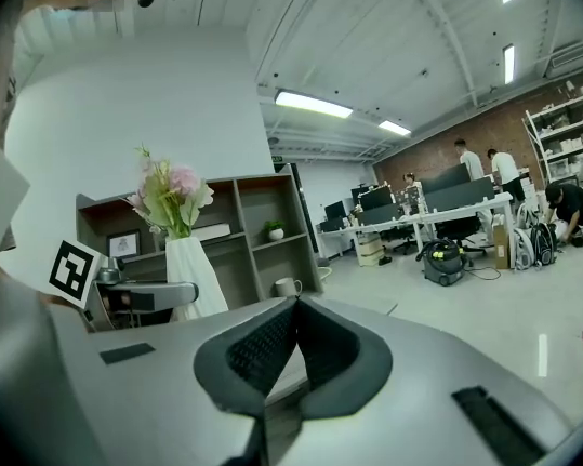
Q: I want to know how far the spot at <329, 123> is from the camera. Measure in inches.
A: 108.3
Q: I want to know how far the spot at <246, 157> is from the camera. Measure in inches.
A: 30.6
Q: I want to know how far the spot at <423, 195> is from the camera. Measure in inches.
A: 67.1
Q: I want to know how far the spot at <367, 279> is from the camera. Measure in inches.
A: 93.3
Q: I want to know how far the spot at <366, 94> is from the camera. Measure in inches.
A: 79.2
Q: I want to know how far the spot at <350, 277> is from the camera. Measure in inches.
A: 105.5
